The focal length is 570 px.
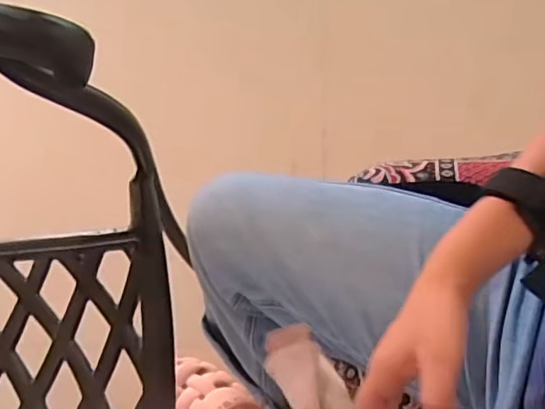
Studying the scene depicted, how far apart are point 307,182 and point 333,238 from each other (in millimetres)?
82

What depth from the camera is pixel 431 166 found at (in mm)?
620

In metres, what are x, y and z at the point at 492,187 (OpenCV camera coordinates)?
(0.146, -0.011, 0.374)

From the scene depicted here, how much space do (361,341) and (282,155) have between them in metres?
0.73

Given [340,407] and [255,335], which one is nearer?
[340,407]

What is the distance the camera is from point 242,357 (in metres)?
0.67

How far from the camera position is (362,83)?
1.09 meters

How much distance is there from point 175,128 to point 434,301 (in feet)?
3.13

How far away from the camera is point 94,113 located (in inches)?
19.67

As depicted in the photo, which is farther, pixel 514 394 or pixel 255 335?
pixel 255 335

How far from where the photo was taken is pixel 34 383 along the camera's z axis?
0.54m

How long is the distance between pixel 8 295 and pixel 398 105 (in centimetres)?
79.8

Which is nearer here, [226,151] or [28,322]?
[28,322]

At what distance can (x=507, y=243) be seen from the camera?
1.198 ft

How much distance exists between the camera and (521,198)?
367 millimetres

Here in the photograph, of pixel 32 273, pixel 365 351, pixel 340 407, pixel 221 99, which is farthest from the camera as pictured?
pixel 221 99

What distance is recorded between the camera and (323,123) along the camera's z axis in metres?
1.14

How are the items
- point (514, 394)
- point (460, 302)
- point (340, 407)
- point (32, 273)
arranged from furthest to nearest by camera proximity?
point (32, 273), point (514, 394), point (460, 302), point (340, 407)

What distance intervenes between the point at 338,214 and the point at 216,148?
0.74m

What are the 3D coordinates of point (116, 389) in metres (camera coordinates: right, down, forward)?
(-0.142, 0.169, 0.515)

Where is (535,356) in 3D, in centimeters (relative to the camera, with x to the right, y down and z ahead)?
(20.0, 11.5, 42.3)

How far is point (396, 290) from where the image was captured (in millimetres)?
494

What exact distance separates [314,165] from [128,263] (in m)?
0.69
